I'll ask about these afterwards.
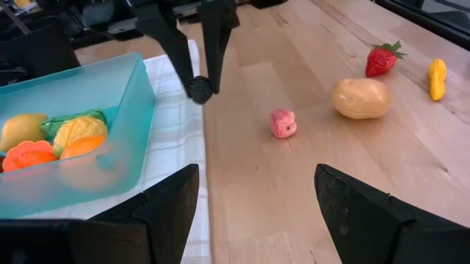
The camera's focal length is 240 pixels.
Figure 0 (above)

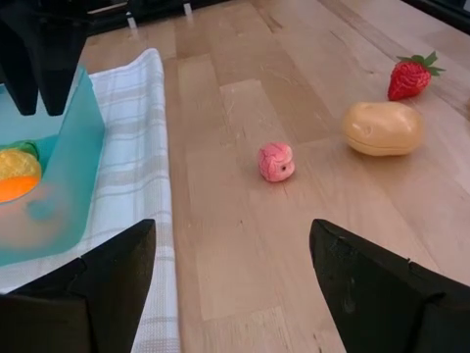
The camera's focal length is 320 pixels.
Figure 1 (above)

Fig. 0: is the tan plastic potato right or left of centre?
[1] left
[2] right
2
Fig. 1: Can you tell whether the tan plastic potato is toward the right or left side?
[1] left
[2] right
2
